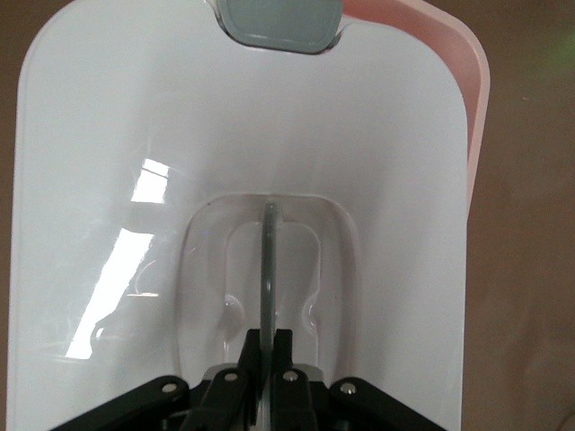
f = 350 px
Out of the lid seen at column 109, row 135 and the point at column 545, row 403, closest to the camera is the lid seen at column 109, row 135.
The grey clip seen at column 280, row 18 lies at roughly 17 centimetres from the camera.
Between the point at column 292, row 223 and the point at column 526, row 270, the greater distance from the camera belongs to the point at column 526, row 270.
